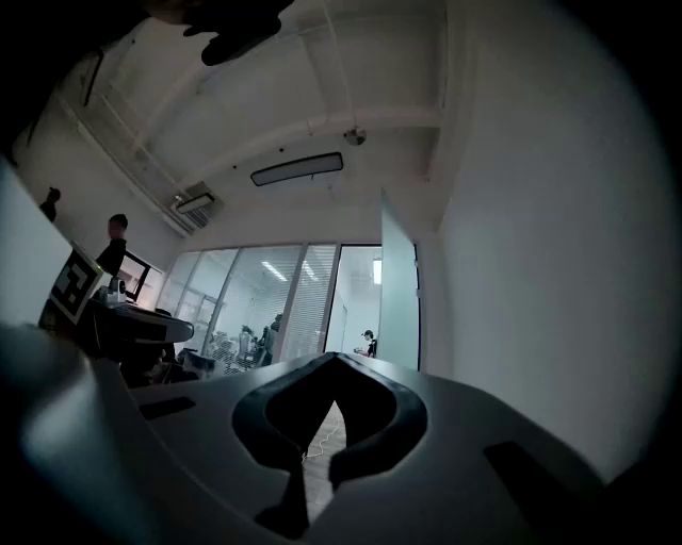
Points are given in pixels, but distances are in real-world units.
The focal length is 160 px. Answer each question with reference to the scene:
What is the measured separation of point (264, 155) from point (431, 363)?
3.640 meters

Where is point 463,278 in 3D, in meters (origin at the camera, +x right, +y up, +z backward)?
(0.989, -0.049, -1.115)

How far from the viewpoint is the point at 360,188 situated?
7.726ft

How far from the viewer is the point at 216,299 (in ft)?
6.653

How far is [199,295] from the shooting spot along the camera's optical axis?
2181mm

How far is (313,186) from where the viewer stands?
267.9 cm

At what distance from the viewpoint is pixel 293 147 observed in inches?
83.67

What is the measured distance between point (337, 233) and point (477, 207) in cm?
153.1

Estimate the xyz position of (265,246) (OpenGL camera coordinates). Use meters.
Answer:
(-1.109, 0.386, -2.261)

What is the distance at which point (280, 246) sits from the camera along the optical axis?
7.144ft

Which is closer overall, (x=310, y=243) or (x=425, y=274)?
(x=425, y=274)

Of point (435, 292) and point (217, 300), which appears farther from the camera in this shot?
point (217, 300)

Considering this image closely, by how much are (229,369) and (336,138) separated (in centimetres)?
341.9

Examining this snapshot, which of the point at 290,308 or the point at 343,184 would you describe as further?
the point at 343,184

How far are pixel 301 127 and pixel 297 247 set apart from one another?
165.3 centimetres

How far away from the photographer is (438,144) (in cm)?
165.9

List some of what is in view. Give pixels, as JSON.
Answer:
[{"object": "doorway", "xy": [358, 302]}, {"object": "glass door", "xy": [399, 290]}]

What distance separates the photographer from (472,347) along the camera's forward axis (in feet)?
2.839
